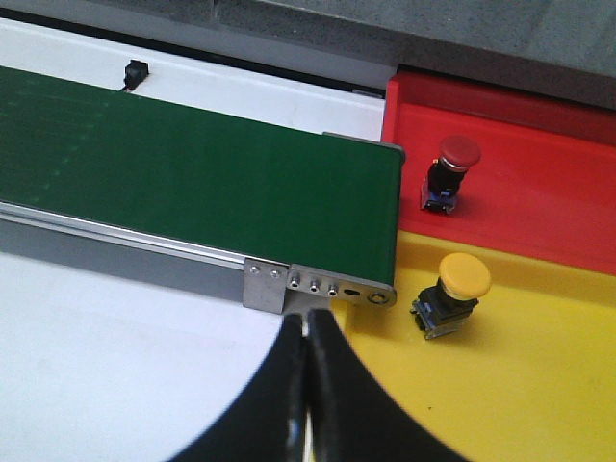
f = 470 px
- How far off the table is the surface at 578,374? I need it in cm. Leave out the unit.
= 0.0
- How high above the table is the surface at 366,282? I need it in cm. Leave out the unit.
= 6.9
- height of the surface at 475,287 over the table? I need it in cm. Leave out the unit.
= 7.6
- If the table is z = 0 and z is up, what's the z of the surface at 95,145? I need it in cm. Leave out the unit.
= 7.1
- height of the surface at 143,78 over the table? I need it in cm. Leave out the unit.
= 0.0
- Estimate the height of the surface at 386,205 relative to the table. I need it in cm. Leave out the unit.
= 6.9
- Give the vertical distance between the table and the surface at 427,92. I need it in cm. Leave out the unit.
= 2.4
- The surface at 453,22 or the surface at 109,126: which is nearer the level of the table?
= surface at 109,126
